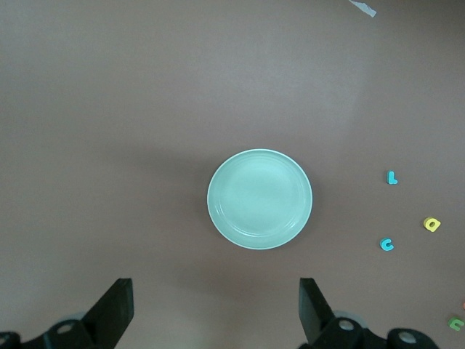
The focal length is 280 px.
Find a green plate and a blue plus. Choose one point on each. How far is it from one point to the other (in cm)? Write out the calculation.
Green plate: at (259, 196), depth ≈ 55.1 cm
Blue plus: at (386, 245), depth ≈ 56.0 cm
Gap across the image ≈ 27.6 cm
Depth gap = 56.0 − 55.1 = 0.9 cm
Straight-line distance = √(gap across the image² + depth gap²) = √(27.6² + 0.9²) = 27.6 cm
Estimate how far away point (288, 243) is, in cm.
57.1
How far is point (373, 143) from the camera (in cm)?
52.3
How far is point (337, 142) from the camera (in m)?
0.53
